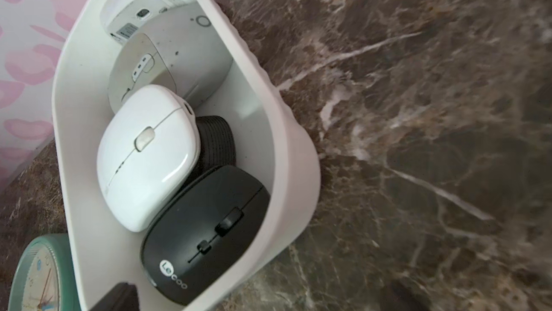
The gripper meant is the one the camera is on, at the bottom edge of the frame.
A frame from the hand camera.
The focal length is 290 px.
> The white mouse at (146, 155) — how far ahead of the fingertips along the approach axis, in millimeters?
Something like 81 mm.
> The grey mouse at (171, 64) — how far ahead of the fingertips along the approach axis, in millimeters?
Something like 128 mm.
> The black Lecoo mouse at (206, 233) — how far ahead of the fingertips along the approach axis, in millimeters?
Something like 57 mm.
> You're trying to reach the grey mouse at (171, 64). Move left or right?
The grey mouse at (171, 64)? left.
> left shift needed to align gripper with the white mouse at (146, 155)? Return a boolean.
true
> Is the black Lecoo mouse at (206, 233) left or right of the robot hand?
I'd say left.
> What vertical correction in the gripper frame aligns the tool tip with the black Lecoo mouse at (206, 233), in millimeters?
Move the gripper 28 mm down.
